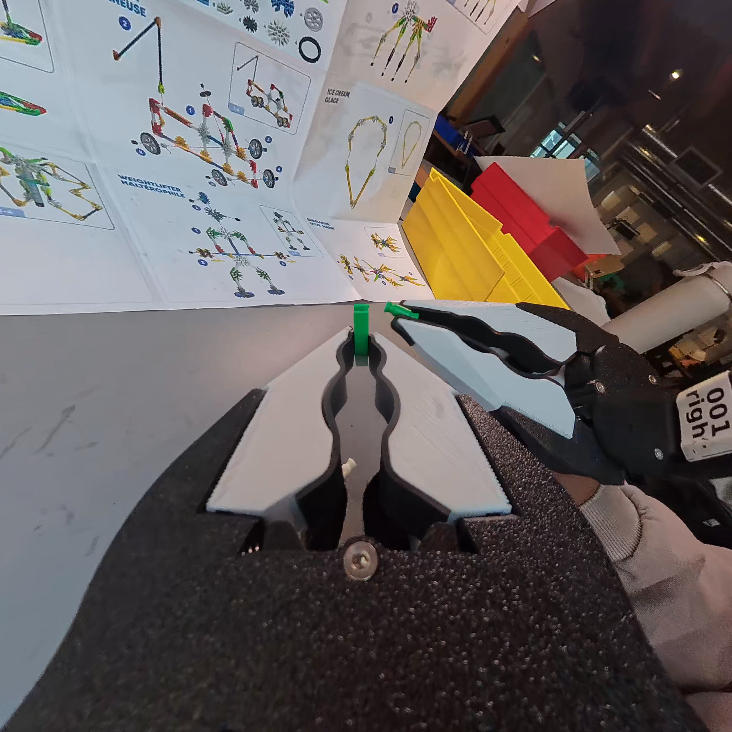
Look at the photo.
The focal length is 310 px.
**Find the distance between point (x=267, y=497) and the camera. Report lengths in centimetres.**
6.6 centimeters.

**What distance separates point (x=680, y=66) from the camera? Report lengths in centimetres.**
344.9 centimeters.

**Tell me the distance from the camera to point (x=225, y=501). Report lengths in centimetres.**
6.5 centimeters.

**Please verify whether the lens is less than 20 centimeters from point (x=456, y=53). Yes or no?**
No.

**What's the camera's distance to point (x=33, y=230)? Report lengths in centimetres.**
17.3 centimeters.

